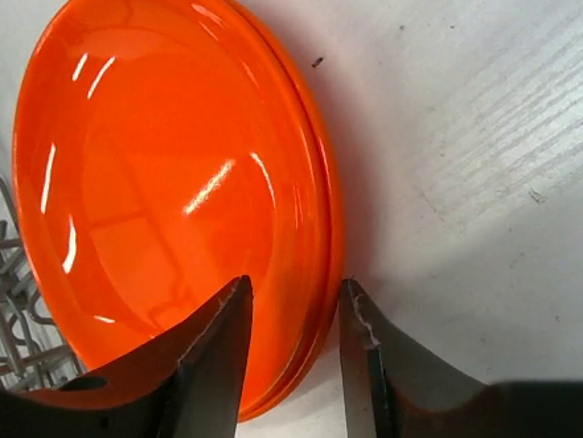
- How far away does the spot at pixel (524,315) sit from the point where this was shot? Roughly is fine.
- The spot at pixel (524,315) sits about 13 cm away.
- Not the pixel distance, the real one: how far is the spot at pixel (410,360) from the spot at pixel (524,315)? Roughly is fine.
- Best guess: 6 cm.
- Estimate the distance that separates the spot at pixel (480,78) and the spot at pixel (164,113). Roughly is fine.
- approx 11 cm
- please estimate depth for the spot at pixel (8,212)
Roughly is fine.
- 28 cm from the camera.
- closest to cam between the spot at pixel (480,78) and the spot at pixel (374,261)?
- That would be the spot at pixel (480,78).
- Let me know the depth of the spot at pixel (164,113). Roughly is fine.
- I'd say 19 cm.
